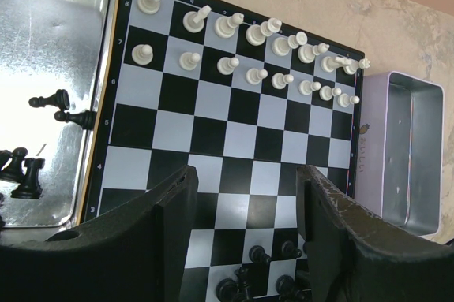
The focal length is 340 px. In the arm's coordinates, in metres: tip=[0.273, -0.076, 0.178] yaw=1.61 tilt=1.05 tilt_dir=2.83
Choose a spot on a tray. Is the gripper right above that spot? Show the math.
Tray: at (24, 18)
Where the gripper would land: (157, 164)
Gap right in the picture ~ -0.100 m
Gap up in the picture ~ 0.104 m
Picture right, in the arm's axes = (cos(yaw), sin(yaw)) = (cos(1.61), sin(1.61)) = (-0.039, 0.999)
Picture up, in the arm's axes = (-sin(yaw), cos(yaw)) = (-0.999, -0.039)
Move = gap right * picture right + gap up * picture up = -0.100 * (-0.039, 0.999) + 0.104 * (-0.999, -0.039) = (-0.100, -0.104) m
Target = tip + move = (0.273, -0.076) + (-0.100, -0.104) = (0.173, -0.180) m
Length of the move = sqrt((-0.100)**2 + (-0.104)**2) = 0.144 m
Lined up (within 0.02 m)? 0.144 >= 0.02, so no
